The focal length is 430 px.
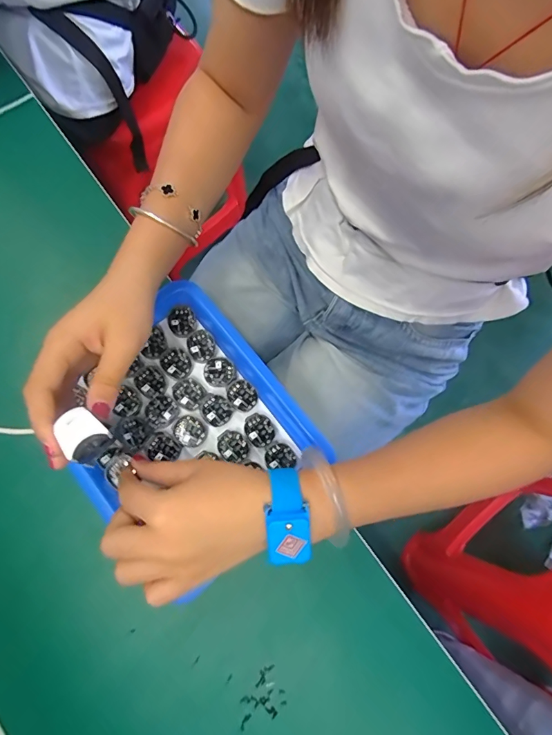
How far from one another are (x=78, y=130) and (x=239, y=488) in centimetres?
63.7

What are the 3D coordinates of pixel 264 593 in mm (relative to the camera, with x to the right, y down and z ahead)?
(-10, 179, 342)

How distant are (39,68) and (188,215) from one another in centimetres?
41.6

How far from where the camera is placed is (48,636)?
325mm

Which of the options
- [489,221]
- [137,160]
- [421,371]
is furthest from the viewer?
[137,160]

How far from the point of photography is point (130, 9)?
1.909 ft

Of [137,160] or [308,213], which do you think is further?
[137,160]

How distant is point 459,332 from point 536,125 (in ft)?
1.086

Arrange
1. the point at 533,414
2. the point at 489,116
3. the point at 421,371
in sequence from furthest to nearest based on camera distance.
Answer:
the point at 421,371
the point at 533,414
the point at 489,116

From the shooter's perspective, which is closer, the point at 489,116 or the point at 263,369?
the point at 489,116

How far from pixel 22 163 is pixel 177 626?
494mm

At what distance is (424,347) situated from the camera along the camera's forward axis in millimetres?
478

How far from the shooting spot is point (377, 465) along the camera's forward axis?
0.299 m

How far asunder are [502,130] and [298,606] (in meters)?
0.344

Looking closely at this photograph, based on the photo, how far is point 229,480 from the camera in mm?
283

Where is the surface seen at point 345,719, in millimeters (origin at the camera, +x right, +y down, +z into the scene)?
(53, 268, 331)

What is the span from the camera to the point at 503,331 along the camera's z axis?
1.777 feet

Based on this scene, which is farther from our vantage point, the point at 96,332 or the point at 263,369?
the point at 263,369

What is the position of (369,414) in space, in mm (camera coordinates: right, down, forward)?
(109, 55, 506)

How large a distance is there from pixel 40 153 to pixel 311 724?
0.604 m

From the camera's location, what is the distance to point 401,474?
0.289 meters

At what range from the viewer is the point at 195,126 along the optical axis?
0.338m

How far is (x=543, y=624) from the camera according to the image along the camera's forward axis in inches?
25.79
